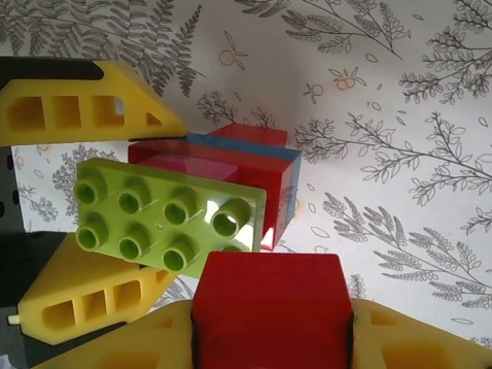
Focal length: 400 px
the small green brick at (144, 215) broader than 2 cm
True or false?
true
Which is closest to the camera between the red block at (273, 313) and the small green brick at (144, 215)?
the red block
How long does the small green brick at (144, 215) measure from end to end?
61 mm
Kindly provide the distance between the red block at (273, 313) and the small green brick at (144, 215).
66 mm
